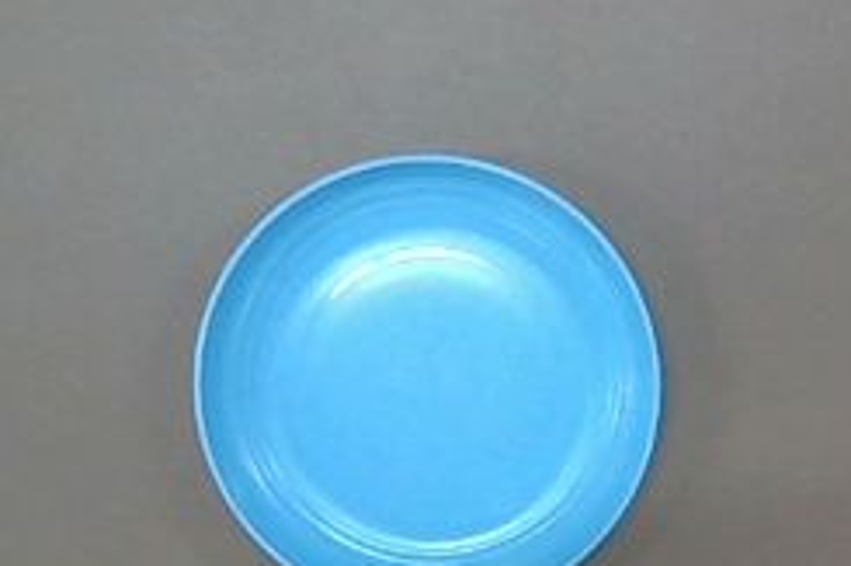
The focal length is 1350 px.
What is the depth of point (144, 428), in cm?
59.2
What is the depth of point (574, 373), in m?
0.590
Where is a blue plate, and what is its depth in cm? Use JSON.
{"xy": [428, 376], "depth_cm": 58.8}
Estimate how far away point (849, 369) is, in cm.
60.6
